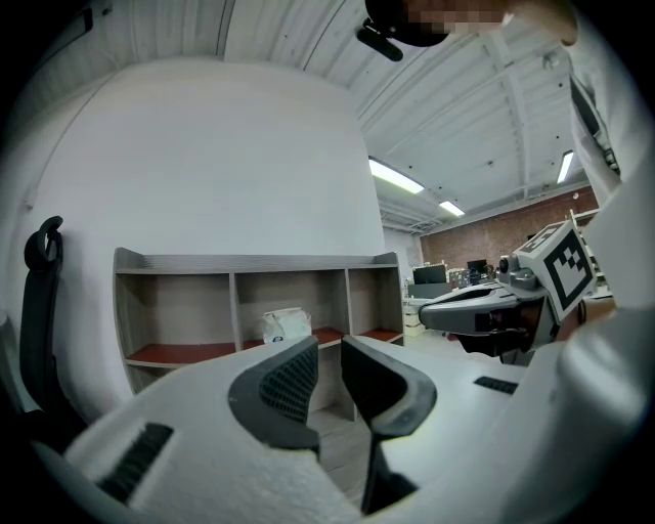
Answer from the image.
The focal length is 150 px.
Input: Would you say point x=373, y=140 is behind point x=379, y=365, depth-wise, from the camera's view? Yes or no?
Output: Yes.
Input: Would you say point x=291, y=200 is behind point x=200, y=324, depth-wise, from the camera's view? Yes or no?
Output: Yes.
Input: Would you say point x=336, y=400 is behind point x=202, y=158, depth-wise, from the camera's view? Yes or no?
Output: Yes.
